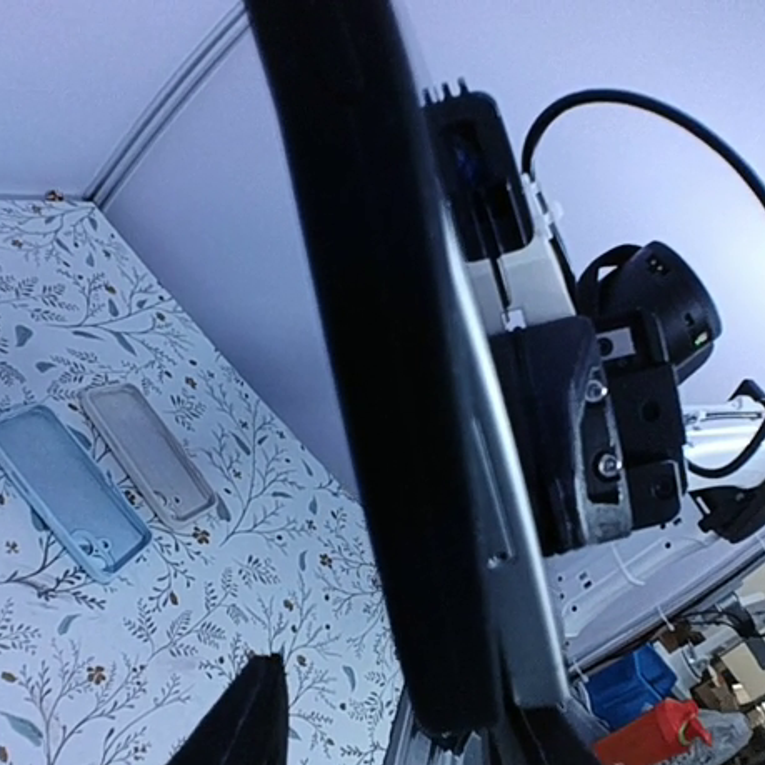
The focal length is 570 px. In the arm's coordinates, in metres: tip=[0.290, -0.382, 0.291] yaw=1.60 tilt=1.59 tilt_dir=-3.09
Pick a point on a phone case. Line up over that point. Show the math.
Phone case: pixel (52, 470)
Going straight down, the gripper lands: below the picture
Offset right in the picture ≈ -0.089 m
Offset up in the picture ≈ 0.264 m
Picture right, in the arm's axes = (cos(yaw), sin(yaw)) = (cos(1.60), sin(1.60)) = (-0.029, 1.000)
Picture up, in the arm's axes = (-sin(yaw), cos(yaw)) = (-1.000, -0.029)
Move = offset right · picture right + offset up · picture up = -0.089 · (-0.029, 1.000) + 0.264 · (-1.000, -0.029) = (-0.261, -0.097) m
New position = tip + move = (0.290, -0.382) + (-0.261, -0.097) = (0.029, -0.479) m
Length of the move = √((-0.261)² + (-0.097)²) = 0.278 m
Lined up already (within 0.02 m)? 0.278 ≥ 0.02, so no
